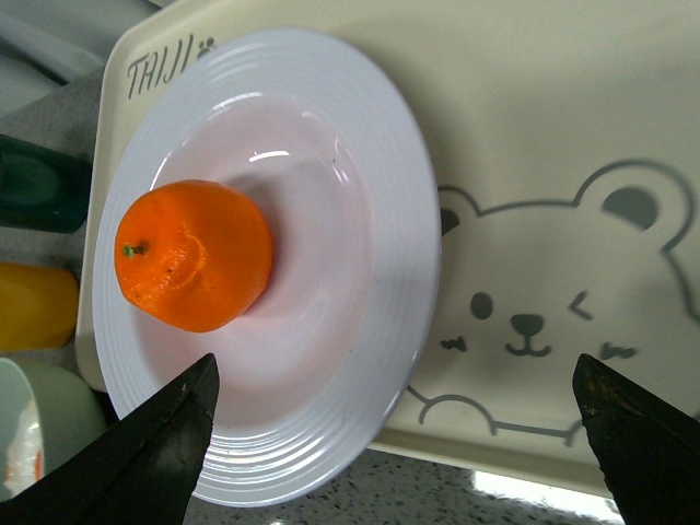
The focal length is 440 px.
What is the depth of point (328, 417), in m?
0.17
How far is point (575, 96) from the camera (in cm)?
16.2
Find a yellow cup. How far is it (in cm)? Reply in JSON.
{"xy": [37, 295], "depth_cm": 31.8}
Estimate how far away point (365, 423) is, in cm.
15.9
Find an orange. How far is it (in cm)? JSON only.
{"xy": [193, 243], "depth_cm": 18.4}
